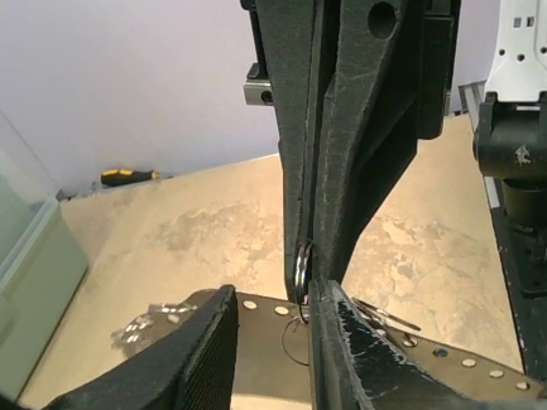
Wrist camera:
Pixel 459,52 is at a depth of 29 inches.
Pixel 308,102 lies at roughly 6 inches from the camera.
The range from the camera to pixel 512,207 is 20 inches.
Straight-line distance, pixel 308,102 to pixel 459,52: 26 inches.
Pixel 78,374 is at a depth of 25 inches.
